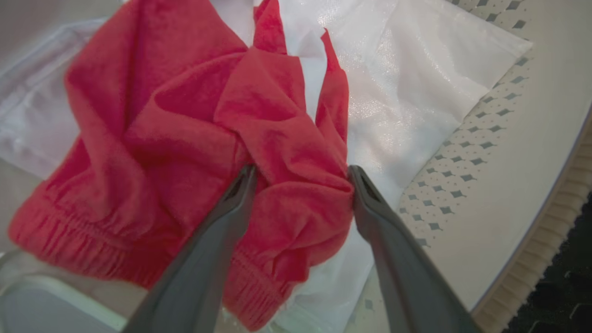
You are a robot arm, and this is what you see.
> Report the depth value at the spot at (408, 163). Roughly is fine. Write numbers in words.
Six inches
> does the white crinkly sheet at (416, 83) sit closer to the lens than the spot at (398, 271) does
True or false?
False
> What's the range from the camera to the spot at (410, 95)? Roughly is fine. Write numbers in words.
Six inches
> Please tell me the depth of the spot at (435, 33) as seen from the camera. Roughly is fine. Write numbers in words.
Six inches
